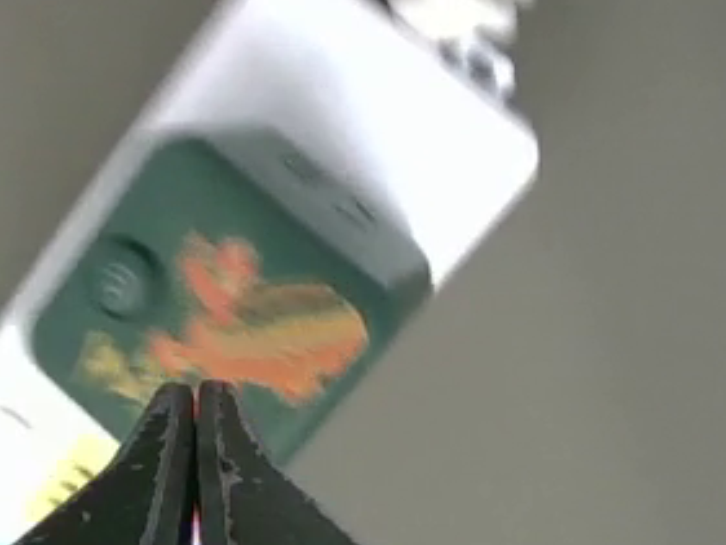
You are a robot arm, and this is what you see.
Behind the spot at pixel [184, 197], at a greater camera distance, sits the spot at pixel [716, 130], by seventy-six millimetres.
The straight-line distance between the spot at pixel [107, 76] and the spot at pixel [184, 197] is ninety-three millimetres.
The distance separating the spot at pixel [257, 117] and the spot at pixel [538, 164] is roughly seventy-five millimetres.
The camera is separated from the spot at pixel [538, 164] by two hundred sixty-four millimetres.
